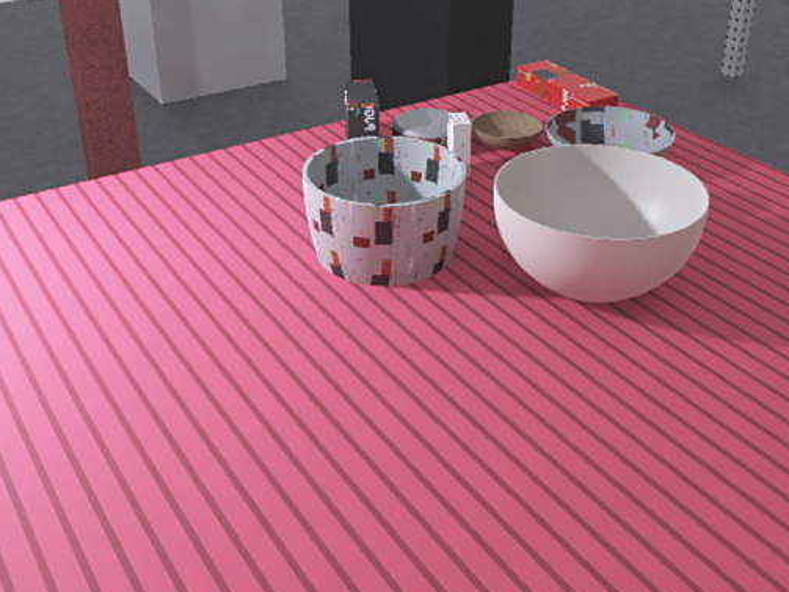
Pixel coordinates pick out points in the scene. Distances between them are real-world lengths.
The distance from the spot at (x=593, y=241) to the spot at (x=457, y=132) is 31.7 centimetres.
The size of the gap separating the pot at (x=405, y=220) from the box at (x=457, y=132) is 9.8 centimetres.
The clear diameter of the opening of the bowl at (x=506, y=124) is 8.3 centimetres.
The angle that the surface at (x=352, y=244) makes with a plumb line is 7°.
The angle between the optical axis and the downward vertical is 57°.
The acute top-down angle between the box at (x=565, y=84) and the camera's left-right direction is 61°.
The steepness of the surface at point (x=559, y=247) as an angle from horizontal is 86°.
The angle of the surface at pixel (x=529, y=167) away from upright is 4°.
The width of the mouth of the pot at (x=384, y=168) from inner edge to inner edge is 14.5 centimetres.
